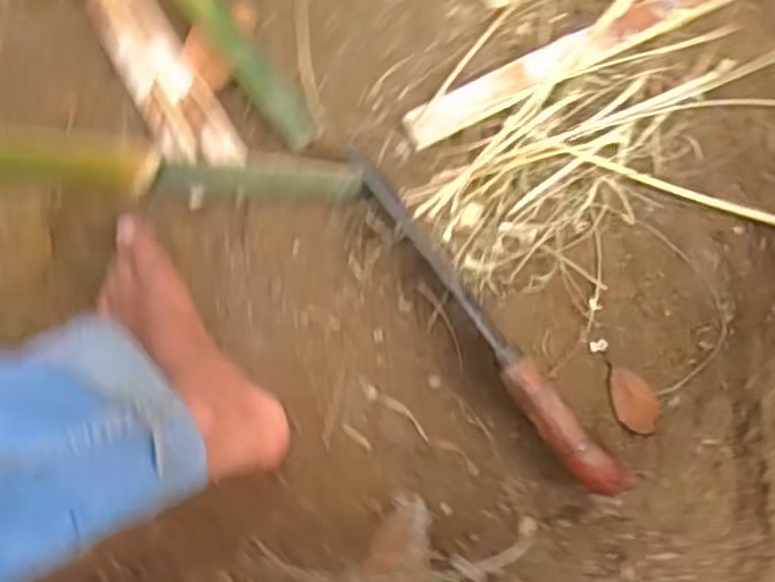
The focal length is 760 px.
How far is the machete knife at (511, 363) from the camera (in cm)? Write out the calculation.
Opposite edges: (345, 151), (622, 490)
Physical size across the view ~ 35.0 cm
Size in pixels = sqrt((622 - 345)**2 + (490 - 151)**2) = 438 px
Distance = focal length * physical size / size in pixels = 760 * 35.0 / 438 = 60.7 cm
